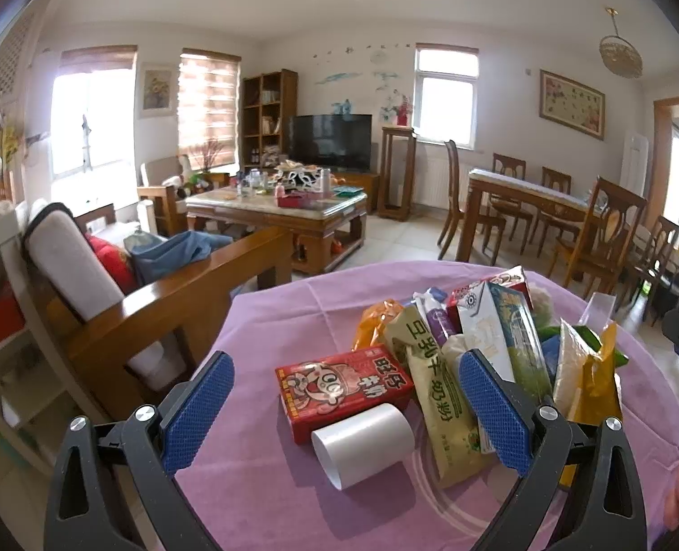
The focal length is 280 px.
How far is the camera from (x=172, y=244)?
0.73m

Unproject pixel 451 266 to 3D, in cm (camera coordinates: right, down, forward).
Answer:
(18.0, -1.4, 42.1)

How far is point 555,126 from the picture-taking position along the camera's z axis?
7.191 ft

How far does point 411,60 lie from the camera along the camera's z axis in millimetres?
2680

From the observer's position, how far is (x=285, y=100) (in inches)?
134.94

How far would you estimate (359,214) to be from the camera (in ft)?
7.29

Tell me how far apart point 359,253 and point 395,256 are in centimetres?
30.0

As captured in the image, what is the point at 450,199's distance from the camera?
7.207ft

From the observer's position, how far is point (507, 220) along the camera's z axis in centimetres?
284.6

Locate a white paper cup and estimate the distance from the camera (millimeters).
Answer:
(364, 444), 127 millimeters

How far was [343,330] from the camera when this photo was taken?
28.0 centimetres

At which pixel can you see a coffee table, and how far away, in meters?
[277, 212], 1.742 meters

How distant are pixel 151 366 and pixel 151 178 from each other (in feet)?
9.71

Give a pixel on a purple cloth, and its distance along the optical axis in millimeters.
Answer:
(270, 338), 262 millimeters

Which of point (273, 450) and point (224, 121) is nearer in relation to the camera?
point (273, 450)

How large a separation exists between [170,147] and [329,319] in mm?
3704

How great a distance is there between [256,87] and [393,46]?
212.9 cm

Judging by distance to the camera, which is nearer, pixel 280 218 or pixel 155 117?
pixel 280 218

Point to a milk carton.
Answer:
(499, 334)

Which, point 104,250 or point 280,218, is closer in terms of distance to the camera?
point 104,250

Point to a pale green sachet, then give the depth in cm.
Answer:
(441, 397), 15.4 cm

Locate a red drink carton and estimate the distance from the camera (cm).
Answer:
(342,390), 16.7 cm

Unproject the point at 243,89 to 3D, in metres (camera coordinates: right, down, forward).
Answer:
(-1.517, -2.950, 3.495)
